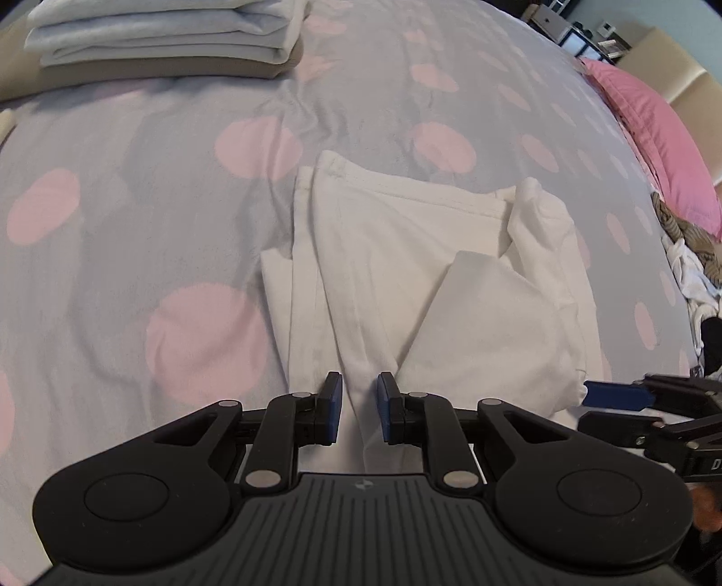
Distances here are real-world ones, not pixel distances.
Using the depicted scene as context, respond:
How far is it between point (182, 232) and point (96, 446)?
0.139 m

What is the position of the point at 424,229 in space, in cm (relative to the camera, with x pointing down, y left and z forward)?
(-4.7, -4.0, 21.6)

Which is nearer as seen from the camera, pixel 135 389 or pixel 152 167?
pixel 135 389

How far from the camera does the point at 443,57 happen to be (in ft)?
1.335

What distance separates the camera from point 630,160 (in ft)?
2.044

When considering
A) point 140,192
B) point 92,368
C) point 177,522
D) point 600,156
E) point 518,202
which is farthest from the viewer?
point 600,156

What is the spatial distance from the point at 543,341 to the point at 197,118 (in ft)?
0.956

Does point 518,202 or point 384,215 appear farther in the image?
point 518,202

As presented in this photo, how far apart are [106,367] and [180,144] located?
0.548ft

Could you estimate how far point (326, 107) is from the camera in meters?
0.265

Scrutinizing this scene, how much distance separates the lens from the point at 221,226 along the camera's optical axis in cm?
19.3

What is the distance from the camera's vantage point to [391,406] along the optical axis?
0.105 metres

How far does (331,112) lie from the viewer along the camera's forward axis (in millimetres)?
265

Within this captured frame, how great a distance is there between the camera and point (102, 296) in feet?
0.504

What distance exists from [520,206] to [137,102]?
1.119 feet

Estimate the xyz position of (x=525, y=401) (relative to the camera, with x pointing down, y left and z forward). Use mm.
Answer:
(52, -83, 153)

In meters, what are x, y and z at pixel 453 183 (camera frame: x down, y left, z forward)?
(-0.104, -0.080, 0.278)

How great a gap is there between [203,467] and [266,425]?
0.080 ft

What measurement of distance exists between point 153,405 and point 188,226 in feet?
0.360

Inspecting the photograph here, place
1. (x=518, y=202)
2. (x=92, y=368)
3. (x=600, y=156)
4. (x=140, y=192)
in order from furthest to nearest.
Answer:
(x=600, y=156)
(x=518, y=202)
(x=140, y=192)
(x=92, y=368)

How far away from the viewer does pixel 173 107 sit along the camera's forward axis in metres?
0.214

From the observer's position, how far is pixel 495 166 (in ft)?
1.039

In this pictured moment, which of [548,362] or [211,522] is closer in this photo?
[211,522]
